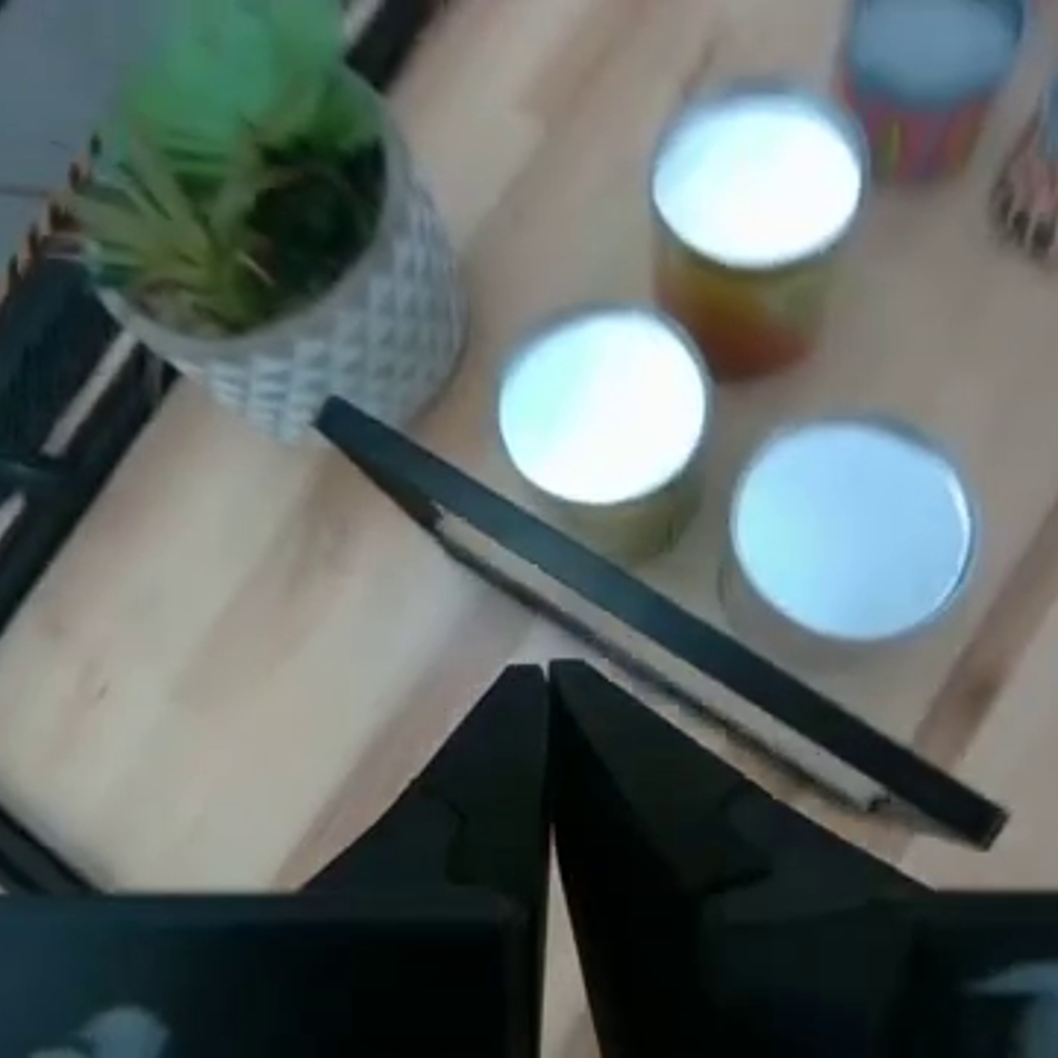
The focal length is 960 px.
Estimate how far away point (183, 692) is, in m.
0.457
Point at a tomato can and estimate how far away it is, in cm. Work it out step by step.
Pixel: (603, 398)
Opposite edges: (501, 433), (703, 433)
Span in the image = 703 - 501 = 202 px
True span ≈ 6.3 cm
Depth = focal length × true span / span in the image = 960 × 6.3 / 202 = 29.9 cm
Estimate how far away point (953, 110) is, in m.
0.352
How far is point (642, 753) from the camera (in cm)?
8.1
